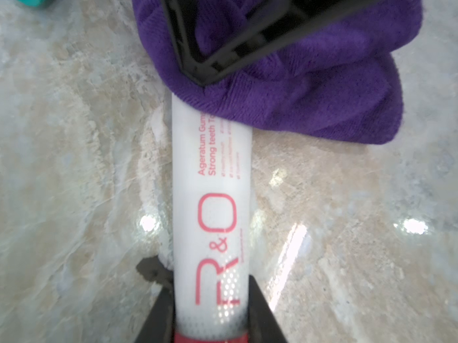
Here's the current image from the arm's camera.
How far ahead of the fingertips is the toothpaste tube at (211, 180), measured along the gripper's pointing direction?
About 10 millimetres.

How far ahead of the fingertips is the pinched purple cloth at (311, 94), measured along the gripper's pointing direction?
About 47 millimetres.

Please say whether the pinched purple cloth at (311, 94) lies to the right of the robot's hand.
yes

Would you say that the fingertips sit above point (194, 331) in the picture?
Yes.

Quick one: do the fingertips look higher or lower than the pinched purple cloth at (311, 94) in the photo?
Lower.

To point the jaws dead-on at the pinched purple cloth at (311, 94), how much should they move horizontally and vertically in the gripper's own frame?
48 millimetres to the right; 64 millimetres up.

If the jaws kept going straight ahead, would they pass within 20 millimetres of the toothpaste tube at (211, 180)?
no

